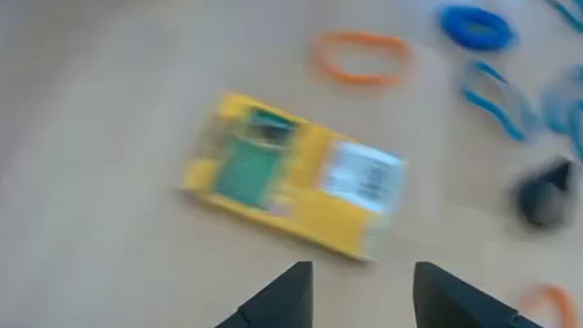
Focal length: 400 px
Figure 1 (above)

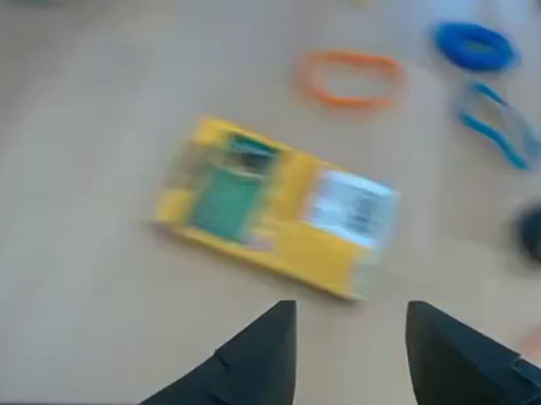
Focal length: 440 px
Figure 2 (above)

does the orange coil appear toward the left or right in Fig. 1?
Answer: right
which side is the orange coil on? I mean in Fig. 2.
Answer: right
